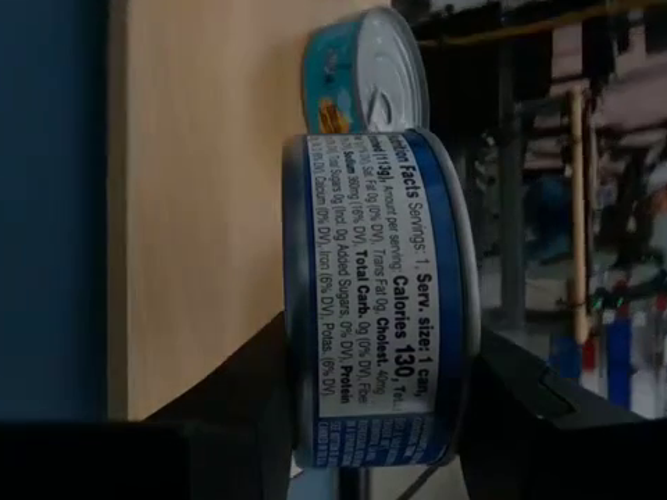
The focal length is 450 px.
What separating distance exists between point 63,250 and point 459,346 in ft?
0.51

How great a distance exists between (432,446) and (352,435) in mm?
16

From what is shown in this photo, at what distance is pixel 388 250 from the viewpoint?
0.269 ft

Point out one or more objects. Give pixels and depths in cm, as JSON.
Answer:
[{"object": "blue-labelled tin", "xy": [378, 297], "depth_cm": 8.0}]

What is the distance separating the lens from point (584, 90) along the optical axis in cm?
243.9

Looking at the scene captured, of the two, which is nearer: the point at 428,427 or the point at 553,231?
the point at 428,427

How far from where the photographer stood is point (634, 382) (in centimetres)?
417.3

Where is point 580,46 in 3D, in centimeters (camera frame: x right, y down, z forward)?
(129.4, -107.0, 240.3)

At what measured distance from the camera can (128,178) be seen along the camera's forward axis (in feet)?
0.48

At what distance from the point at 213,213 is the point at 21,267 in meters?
0.07

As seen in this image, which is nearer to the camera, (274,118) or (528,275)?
(274,118)

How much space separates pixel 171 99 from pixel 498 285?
2615 mm

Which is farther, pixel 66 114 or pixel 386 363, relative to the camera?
pixel 66 114

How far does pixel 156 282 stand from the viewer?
0.507ft

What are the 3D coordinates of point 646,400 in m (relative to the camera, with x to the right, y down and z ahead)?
(2.819, 1.359, 4.116)

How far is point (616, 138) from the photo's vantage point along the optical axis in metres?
2.50

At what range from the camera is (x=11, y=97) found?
0.16 metres

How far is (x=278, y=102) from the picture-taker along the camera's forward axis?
0.697ft
